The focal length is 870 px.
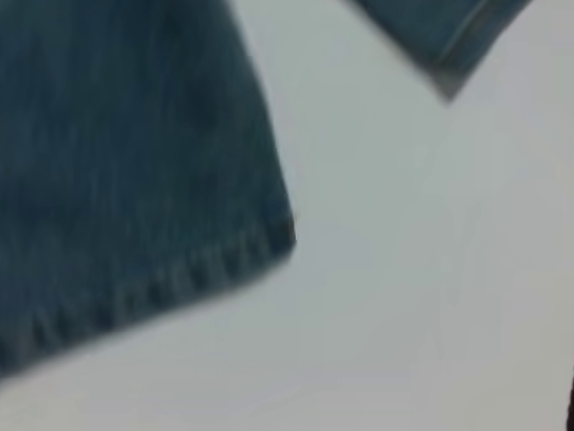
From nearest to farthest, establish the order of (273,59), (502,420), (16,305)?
(16,305) → (273,59) → (502,420)

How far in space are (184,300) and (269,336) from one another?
0.044m

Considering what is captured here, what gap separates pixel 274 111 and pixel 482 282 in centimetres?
14.2

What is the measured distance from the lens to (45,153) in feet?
1.071

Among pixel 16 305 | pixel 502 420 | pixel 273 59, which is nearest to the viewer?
pixel 16 305

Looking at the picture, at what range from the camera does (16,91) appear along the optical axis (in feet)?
1.059

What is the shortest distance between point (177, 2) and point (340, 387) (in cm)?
18.1

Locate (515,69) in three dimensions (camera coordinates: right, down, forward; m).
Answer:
(0.119, -0.076, 0.464)

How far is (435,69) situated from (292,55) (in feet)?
0.272

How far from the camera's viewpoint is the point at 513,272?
45.4 cm

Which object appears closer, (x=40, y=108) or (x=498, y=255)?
(x=40, y=108)

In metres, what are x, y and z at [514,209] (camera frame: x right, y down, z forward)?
(0.116, -0.004, 0.457)

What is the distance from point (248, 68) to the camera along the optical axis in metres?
0.370

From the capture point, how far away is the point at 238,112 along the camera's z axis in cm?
36.4

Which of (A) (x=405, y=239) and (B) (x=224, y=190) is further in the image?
(A) (x=405, y=239)

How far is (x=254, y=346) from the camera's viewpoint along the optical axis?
0.372 m

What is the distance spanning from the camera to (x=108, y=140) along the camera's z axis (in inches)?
13.36

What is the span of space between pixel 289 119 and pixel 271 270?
0.067m

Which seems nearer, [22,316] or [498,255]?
[22,316]

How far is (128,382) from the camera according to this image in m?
0.341

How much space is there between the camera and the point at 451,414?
1.403 feet

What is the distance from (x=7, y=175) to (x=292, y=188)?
12.5 centimetres

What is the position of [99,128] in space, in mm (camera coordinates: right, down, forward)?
(-73, -34, 338)
